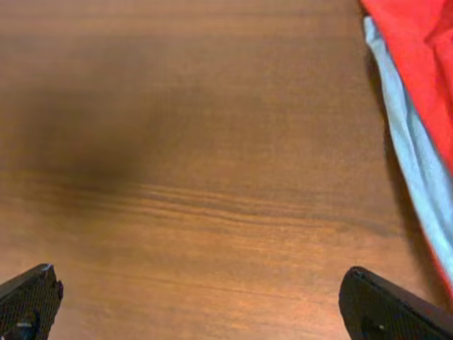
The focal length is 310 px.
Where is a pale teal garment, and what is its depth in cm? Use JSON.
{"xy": [444, 215], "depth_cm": 30.7}
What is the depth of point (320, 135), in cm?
36.8
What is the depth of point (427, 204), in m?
0.314
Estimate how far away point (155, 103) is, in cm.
40.9
